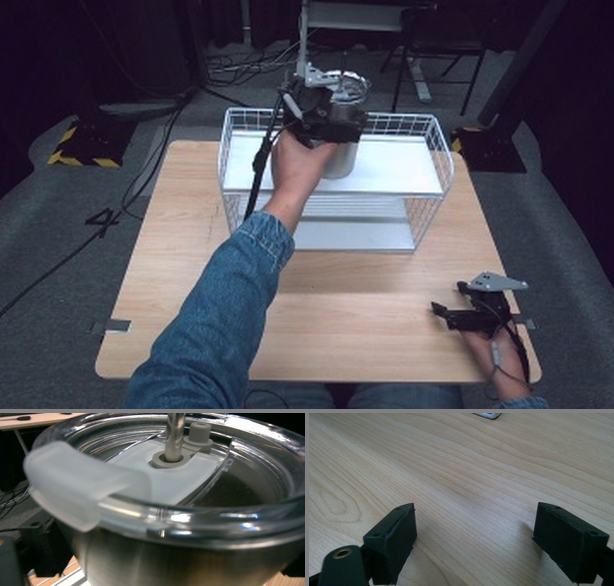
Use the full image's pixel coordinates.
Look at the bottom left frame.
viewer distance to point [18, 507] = 1.46 m.
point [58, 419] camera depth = 1.15 m.
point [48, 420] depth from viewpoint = 1.13 m.
